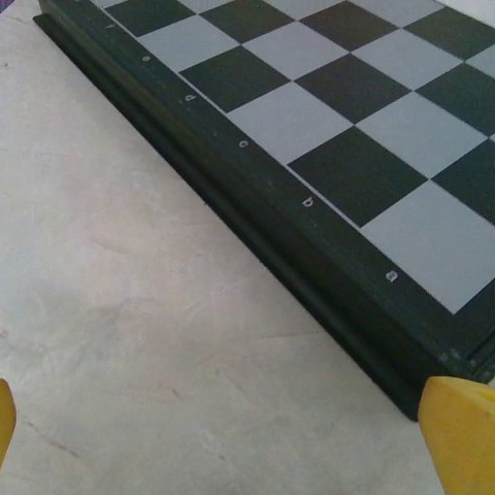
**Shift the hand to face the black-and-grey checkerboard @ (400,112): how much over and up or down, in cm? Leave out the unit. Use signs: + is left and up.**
-8.4, +4.8

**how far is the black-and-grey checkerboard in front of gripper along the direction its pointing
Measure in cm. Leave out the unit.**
12.0

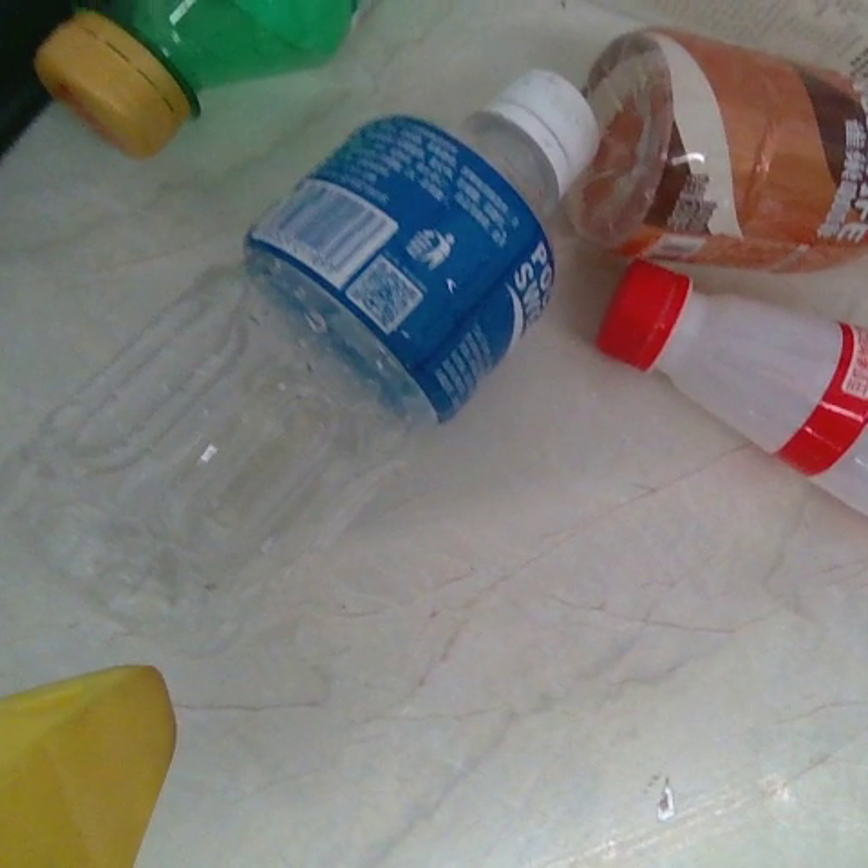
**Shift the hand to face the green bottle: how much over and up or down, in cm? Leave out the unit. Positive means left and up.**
+8.8, +7.8

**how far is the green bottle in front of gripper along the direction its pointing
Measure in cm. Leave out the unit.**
11.1

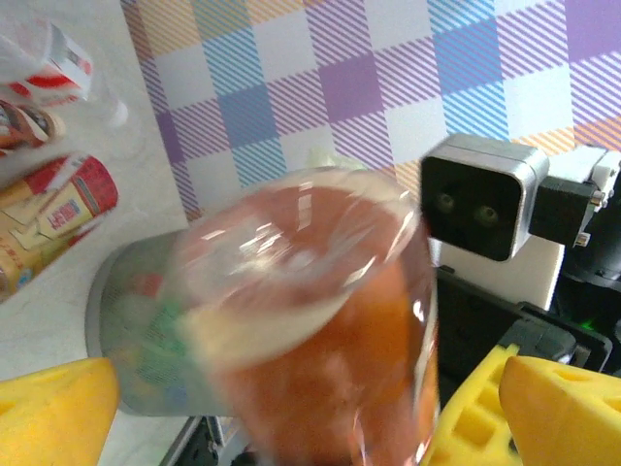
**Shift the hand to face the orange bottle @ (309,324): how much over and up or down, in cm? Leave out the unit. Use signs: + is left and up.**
+0.0, +2.1

